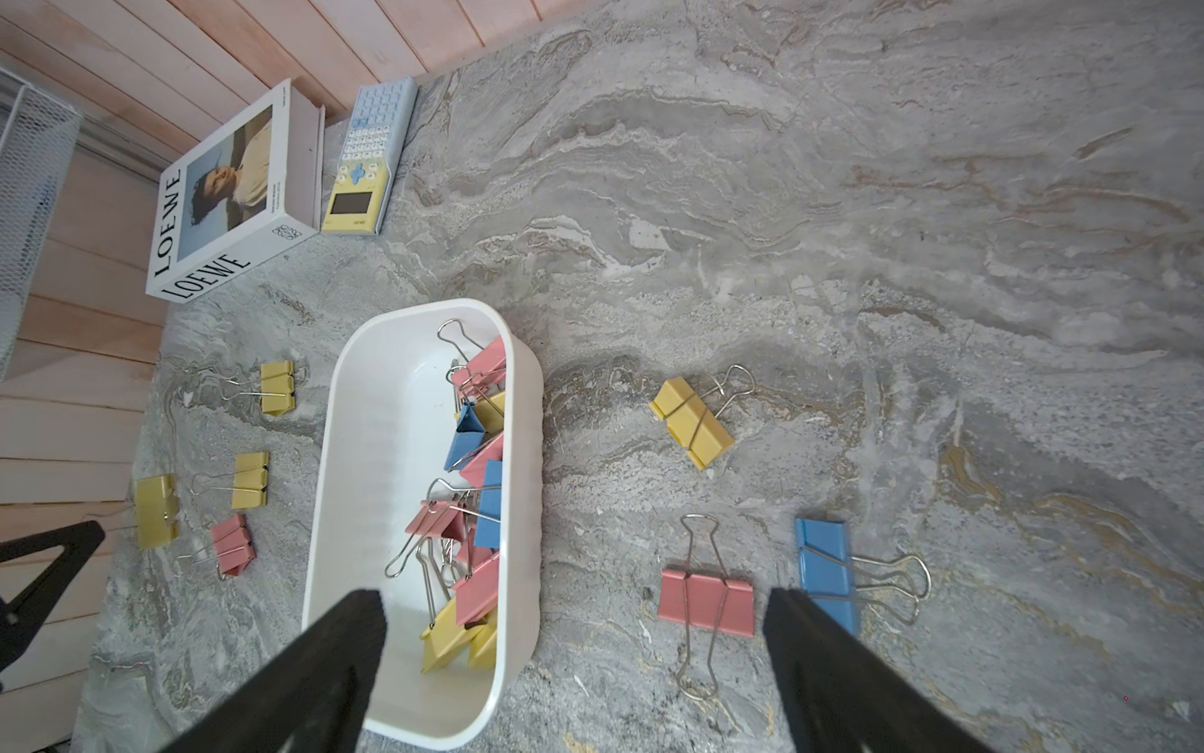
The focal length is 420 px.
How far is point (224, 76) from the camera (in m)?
0.505
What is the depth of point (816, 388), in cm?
24.8
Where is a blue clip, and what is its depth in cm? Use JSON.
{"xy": [817, 534], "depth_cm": 22.5}
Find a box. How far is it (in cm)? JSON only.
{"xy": [240, 192], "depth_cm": 49.0}
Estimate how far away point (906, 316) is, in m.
0.237
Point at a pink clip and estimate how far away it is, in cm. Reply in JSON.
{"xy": [737, 623], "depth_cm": 22.9}
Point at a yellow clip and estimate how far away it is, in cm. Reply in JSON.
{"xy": [445, 639], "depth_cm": 28.5}
